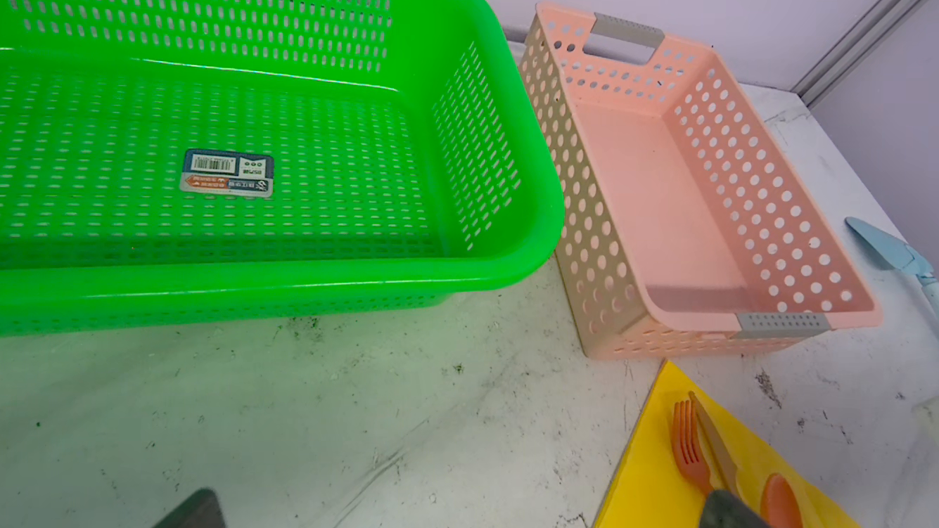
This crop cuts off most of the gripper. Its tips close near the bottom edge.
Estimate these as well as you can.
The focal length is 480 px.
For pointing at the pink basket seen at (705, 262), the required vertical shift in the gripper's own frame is down.
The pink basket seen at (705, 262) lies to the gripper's right.
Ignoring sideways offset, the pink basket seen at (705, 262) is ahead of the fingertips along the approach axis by 31.5 centimetres.
